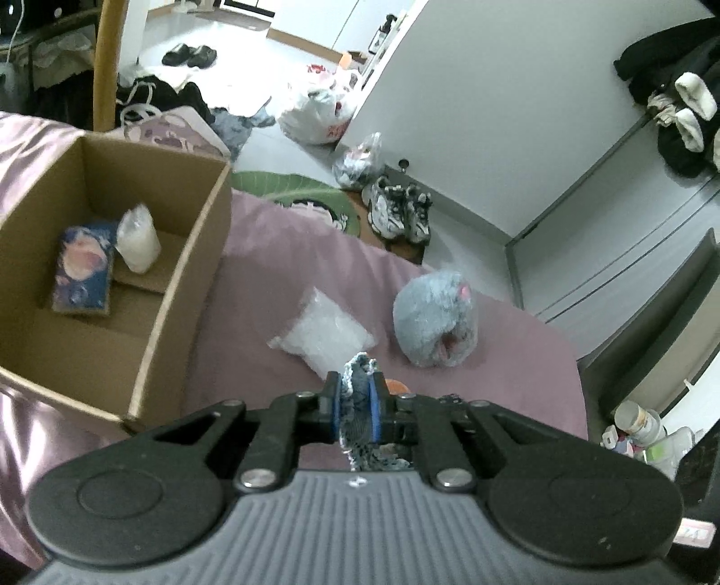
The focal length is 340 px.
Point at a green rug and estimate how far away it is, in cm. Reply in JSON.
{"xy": [296, 189], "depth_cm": 102.9}
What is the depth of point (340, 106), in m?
1.062
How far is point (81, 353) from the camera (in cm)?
18.2
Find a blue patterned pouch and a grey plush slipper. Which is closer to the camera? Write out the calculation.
Blue patterned pouch: pixel (83, 266), depth ≈ 19.1 cm
Grey plush slipper: pixel (434, 324), depth ≈ 28.3 cm
Depths: 19.1 < 28.3
Closer to the camera: blue patterned pouch
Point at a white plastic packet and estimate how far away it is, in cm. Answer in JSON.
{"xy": [323, 338], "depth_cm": 27.6}
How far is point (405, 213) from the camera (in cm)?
107.8
